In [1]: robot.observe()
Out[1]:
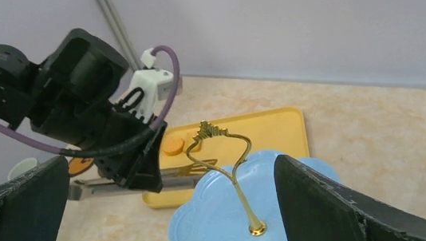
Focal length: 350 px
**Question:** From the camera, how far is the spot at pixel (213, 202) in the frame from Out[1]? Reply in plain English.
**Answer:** The camera is separated from the spot at pixel (213, 202) in the frame from Out[1] by 32.3 cm.

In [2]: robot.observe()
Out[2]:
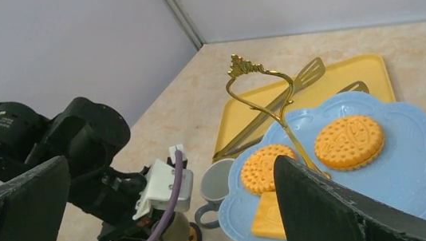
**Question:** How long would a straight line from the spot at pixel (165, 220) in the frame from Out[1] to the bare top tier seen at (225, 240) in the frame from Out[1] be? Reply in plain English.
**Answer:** The estimated distance from the bare top tier seen at (225, 240) in the frame from Out[1] to the spot at pixel (165, 220) in the frame from Out[1] is 33.2 cm.

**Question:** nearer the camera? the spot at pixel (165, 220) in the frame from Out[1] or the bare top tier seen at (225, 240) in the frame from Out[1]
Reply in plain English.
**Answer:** Comparing how far the spot at pixel (165, 220) in the frame from Out[1] and the bare top tier seen at (225, 240) in the frame from Out[1] are from the camera, the nearer is the bare top tier seen at (225, 240) in the frame from Out[1].

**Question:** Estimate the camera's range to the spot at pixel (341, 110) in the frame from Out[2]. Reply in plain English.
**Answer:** The spot at pixel (341, 110) in the frame from Out[2] is at a depth of 28.7 cm.

